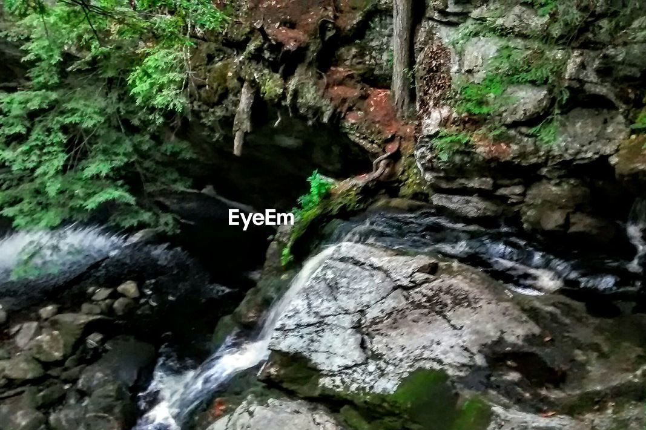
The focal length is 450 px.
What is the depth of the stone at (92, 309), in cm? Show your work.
Endpoints: (80, 308), (102, 310)
True span ≈ 36.8 cm
Span in pixels = √((102 - 80)² + (310 - 308)²) = 22 px
Distance = focal length · true span / span in pixels = 450 · 36.8 / 22 = 752.7 cm
